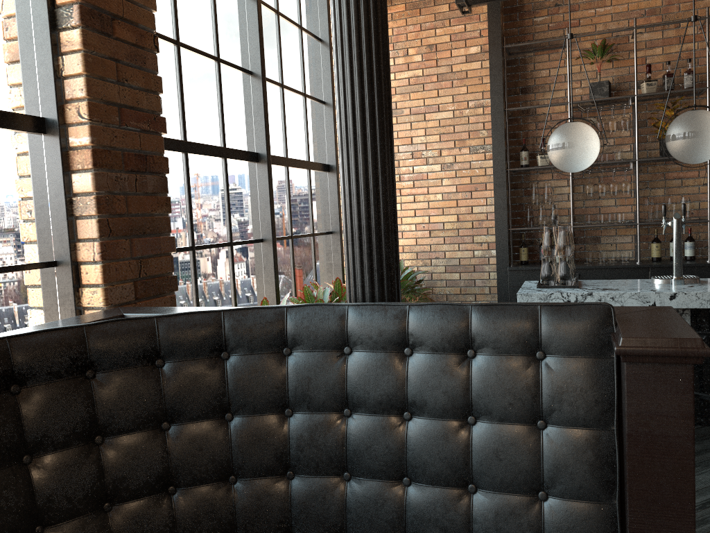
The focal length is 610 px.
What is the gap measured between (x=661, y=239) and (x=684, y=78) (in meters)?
1.46

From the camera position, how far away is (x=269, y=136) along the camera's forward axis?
3995 millimetres

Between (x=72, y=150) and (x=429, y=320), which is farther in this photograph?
(x=72, y=150)

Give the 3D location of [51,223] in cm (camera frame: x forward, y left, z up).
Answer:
(242, 120, 17)

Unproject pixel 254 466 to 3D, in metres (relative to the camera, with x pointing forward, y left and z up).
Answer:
(1.73, 0.28, -0.56)

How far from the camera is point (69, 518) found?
1.54 m

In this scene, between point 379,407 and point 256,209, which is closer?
point 379,407

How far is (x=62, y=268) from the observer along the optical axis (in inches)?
95.5

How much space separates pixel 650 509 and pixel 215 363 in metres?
1.17

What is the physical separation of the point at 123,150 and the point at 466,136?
406cm

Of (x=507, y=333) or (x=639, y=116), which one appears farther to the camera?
(x=639, y=116)

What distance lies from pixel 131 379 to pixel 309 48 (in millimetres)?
3773

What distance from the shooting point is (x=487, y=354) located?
1.62 metres

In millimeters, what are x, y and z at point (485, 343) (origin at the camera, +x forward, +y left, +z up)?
(1621, -343, -202)

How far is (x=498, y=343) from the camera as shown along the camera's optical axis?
5.26ft

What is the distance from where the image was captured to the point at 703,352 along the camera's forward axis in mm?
1315

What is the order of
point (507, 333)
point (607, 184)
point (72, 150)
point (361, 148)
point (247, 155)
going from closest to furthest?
point (507, 333) < point (361, 148) < point (72, 150) < point (247, 155) < point (607, 184)

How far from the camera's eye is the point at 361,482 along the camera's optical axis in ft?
5.57

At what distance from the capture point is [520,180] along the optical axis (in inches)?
245

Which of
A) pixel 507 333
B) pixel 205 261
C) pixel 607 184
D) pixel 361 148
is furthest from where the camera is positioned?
pixel 607 184

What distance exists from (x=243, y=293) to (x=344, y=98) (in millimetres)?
1931

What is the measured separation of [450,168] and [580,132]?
2105 millimetres

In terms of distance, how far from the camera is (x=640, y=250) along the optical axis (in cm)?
558
